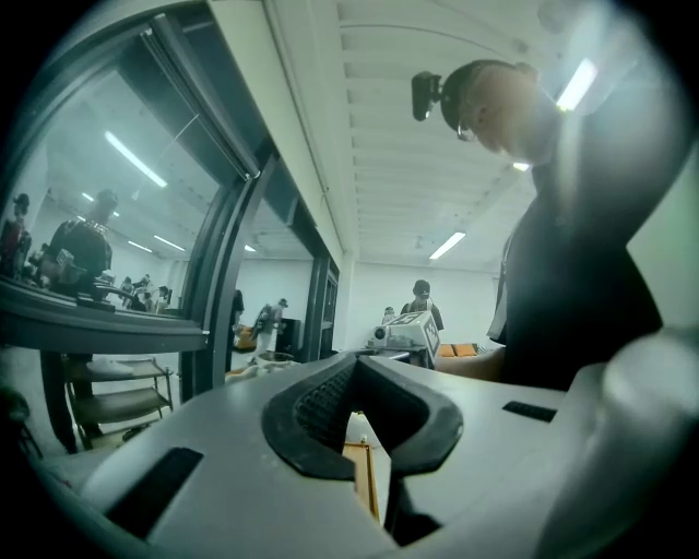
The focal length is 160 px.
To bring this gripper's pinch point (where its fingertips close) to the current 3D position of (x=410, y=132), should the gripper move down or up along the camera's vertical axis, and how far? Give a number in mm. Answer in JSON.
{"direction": "up", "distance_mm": 1455}

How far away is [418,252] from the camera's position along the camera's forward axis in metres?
3.639

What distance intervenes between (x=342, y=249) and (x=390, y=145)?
83.29 inches

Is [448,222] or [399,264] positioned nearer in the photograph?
[448,222]

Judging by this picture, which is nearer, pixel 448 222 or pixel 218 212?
pixel 218 212

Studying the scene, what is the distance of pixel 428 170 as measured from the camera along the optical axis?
1.631 metres

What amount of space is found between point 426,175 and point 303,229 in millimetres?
1613

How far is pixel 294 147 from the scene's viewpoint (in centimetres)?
94.6

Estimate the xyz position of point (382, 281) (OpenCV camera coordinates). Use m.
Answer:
(0.763, 0.089, 4.158)

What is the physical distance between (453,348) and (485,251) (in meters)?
2.482

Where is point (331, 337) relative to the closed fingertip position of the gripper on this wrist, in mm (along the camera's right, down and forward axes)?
(-415, 1093, 2890)

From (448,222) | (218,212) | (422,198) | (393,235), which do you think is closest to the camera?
(218,212)

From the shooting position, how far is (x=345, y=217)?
7.445 ft

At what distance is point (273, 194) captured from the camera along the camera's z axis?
120.2 cm

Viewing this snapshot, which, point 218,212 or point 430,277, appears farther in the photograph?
point 430,277

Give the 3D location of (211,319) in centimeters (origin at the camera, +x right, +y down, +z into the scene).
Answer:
(-58.5, 17.3, 54.7)

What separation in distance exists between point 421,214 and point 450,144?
3.977 ft

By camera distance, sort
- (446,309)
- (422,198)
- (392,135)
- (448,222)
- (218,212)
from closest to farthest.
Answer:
(218,212), (392,135), (422,198), (448,222), (446,309)

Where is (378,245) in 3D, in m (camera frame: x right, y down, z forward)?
(0.557, -0.713, 3.530)

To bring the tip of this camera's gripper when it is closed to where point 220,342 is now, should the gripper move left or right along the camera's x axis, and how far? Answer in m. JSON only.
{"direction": "left", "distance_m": 0.573}

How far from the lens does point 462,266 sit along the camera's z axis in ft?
13.313

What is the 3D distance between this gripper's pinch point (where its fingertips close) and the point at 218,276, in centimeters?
75.6

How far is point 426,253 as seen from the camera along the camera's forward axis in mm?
3632

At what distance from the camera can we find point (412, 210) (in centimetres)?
233.8

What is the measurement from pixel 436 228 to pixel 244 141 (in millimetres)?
2925

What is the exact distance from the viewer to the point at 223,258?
60.8cm

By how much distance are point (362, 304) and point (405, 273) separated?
55.27 inches
